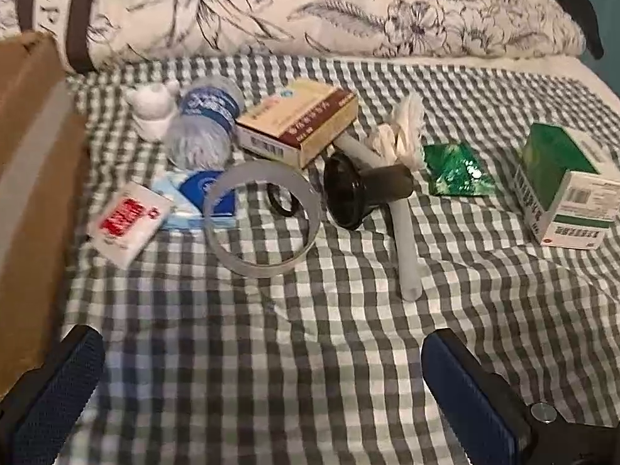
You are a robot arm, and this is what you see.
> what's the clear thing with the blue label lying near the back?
it's a clear plastic bottle with a blue label.
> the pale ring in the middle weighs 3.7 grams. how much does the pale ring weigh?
the pale ring weighs 3.7 grams.
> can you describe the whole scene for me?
a bunch of small items, including boxes, packets, a bottle and a pale ring, are scattered on a black and white checked cloth. there's a floral patterned fabric along the back and a brown cardboard-looking surface on the left. two dark gripper fingers poke in at the bottom corners.
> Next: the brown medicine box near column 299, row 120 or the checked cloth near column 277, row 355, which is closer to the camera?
The checked cloth.
